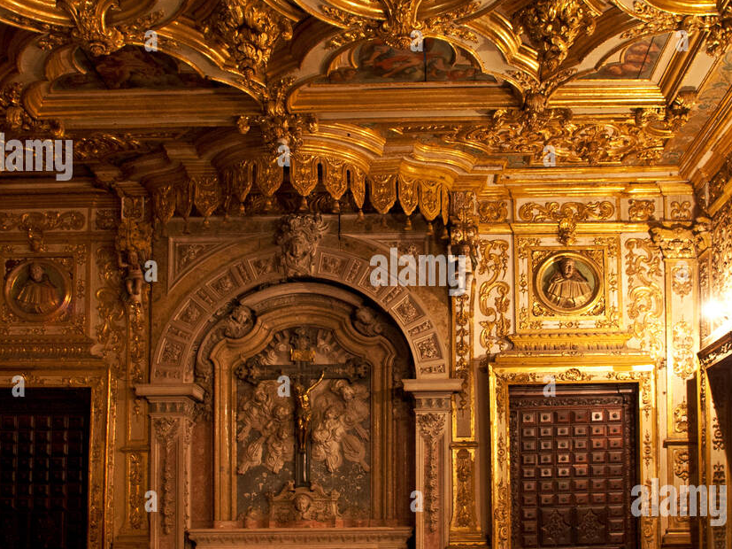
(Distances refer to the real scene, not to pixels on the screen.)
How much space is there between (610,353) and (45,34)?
655 centimetres

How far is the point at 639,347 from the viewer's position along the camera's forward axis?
36.6 ft

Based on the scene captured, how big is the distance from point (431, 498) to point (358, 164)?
3643 mm

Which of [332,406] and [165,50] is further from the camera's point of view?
[332,406]

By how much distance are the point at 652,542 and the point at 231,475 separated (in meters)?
4.65

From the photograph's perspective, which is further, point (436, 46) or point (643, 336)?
point (643, 336)

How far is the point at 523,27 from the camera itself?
8247 mm

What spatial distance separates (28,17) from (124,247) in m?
3.82

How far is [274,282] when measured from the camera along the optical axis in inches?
456

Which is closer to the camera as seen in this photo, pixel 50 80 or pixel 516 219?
pixel 50 80

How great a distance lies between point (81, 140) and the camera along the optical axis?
1040 centimetres

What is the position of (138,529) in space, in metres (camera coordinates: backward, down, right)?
(-10.97, 2.73, -2.43)

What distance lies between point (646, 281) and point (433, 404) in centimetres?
276

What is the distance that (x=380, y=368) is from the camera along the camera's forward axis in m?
11.5

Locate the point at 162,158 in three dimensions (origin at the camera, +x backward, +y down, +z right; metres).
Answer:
(-10.87, -1.20, -2.12)

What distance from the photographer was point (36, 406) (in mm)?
11401

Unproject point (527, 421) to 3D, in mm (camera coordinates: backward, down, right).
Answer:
(-11129, 1611, 1772)

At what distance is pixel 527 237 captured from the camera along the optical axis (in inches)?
454

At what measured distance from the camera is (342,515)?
443 inches

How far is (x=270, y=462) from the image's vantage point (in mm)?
11427

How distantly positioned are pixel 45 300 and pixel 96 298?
1.81ft
